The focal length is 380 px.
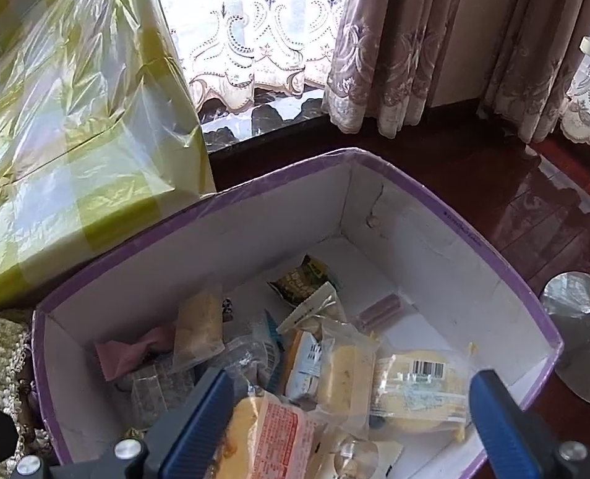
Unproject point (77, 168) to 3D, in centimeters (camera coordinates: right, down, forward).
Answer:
(-18.5, -6.3, 28.1)

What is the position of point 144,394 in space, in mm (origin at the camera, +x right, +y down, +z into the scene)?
(-121, 116, 263)

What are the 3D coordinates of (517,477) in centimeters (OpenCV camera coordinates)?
(4.8, 5.3, 6.1)

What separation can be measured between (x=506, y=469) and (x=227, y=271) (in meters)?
0.304

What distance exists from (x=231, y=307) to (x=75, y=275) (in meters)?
0.148

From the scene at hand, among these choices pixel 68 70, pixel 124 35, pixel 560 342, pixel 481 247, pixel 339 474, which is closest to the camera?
pixel 560 342

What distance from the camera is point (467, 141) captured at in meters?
1.451

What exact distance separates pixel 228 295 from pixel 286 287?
0.183 feet

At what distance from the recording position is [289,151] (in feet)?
4.134

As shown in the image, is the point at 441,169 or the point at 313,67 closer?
the point at 313,67

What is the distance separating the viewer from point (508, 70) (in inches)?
47.97

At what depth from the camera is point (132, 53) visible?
0.967 feet

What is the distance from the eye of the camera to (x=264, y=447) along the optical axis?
8.65 inches

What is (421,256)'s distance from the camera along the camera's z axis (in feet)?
1.071

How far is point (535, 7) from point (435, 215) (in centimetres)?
128.7

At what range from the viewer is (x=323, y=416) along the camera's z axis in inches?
10.03

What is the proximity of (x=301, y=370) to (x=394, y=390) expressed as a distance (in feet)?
0.248

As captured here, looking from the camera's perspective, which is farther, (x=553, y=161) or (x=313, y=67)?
(x=553, y=161)

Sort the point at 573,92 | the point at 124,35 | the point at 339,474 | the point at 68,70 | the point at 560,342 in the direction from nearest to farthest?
the point at 560,342 → the point at 339,474 → the point at 124,35 → the point at 68,70 → the point at 573,92

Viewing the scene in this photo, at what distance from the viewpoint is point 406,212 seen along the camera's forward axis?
0.321 metres

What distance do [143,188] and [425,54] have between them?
1034mm

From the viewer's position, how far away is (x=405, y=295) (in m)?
0.361

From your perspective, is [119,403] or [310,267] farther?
[310,267]
